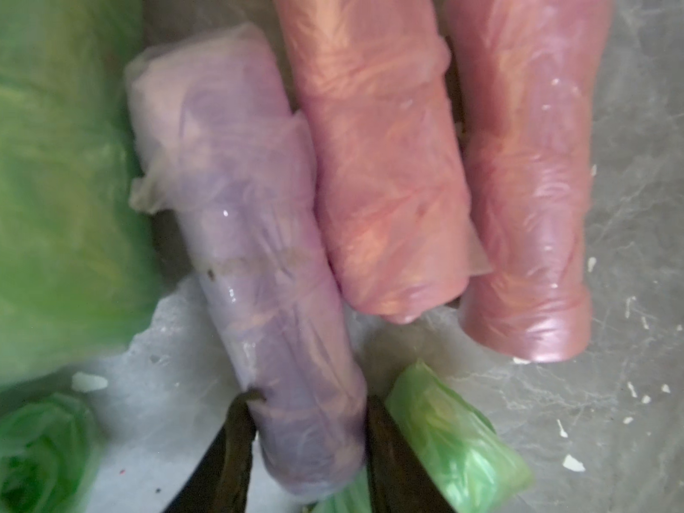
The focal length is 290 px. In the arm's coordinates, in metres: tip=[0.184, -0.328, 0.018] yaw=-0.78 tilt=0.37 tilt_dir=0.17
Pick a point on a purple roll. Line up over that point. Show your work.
Purple roll: pixel (248, 249)
Going straight down, the gripper lands at: (305, 411)
Offset right in the picture ≈ -0.017 m
Offset up in the picture ≈ 0.055 m
Picture right, in the arm's axes = (cos(yaw), sin(yaw)) = (cos(-0.78), sin(-0.78)) = (0.711, -0.703)
Picture up, in the arm's axes = (-sin(yaw), cos(yaw)) = (0.703, 0.711)
Move = offset right × picture right + offset up × picture up = -0.017 × (0.711, -0.703) + 0.055 × (0.703, 0.711) = (0.027, 0.051) m
New position = tip + move = (0.184, -0.328) + (0.027, 0.051) = (0.211, -0.277) m
Length of the move = √(0.027² + 0.051²) = 0.058 m
Lined up to begin with (within 0.02 m)? 0.058 ≥ 0.02, so no
